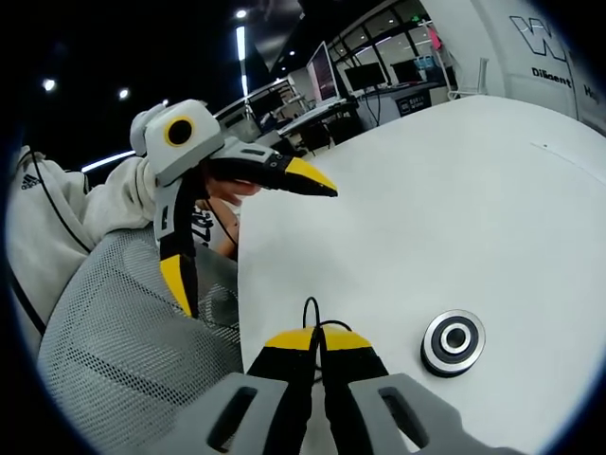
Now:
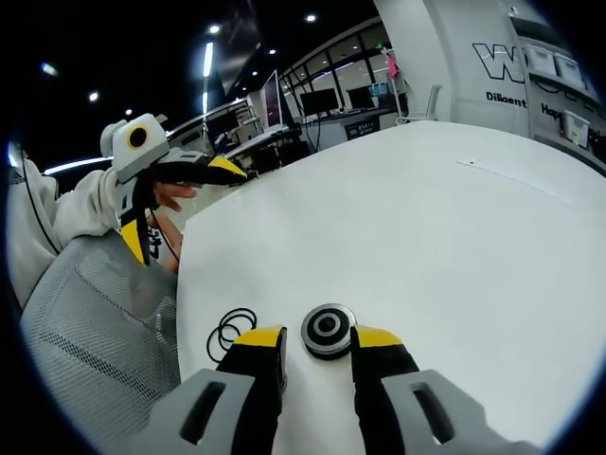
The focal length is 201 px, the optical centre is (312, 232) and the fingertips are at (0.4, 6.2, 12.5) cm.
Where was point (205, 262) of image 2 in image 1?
[265, 249]
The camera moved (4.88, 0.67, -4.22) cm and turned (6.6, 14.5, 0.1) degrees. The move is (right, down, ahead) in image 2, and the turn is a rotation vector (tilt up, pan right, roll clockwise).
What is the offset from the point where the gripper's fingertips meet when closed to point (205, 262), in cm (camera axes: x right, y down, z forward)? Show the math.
In image 1: (265, 249)
Lens distortion: too large to triangulate
Depth ≈ 29.2 cm
Right of the camera ≈ -17.3 cm
Down from the camera ≈ 4.8 cm
From the fingertips = (right, down, depth) - fingertips = (-17.3, 4.8, 29.2) - (0.4, 6.2, 12.5) = (-17.7, -1.4, 16.7) cm
Between the fingers? no
